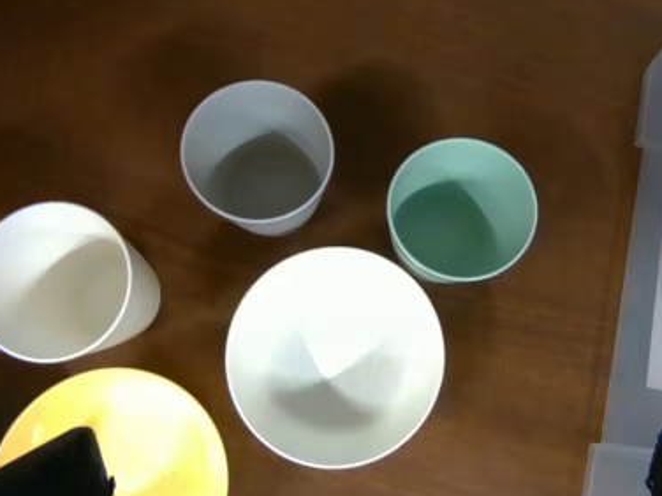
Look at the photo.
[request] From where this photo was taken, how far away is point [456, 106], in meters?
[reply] 0.392m
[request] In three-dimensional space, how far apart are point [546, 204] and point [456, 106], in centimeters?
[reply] 9.2cm
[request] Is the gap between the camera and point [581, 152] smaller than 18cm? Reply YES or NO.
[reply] NO
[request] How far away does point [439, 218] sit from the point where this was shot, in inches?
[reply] 14.7in
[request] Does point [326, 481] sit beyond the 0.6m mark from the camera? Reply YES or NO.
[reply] NO
